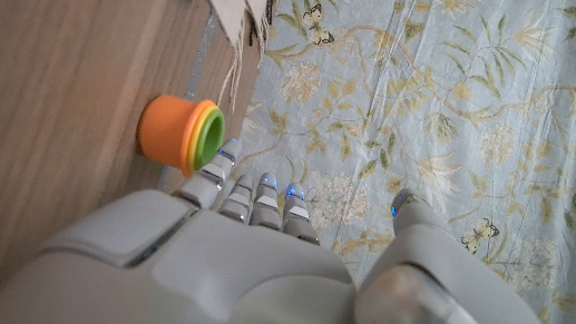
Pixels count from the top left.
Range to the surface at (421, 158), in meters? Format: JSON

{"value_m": 0.509}

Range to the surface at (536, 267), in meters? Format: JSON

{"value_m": 0.494}

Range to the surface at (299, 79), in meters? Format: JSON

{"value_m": 0.517}

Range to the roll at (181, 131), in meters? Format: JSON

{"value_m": 0.162}

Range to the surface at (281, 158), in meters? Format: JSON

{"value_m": 0.499}

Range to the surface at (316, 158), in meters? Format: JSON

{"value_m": 0.502}

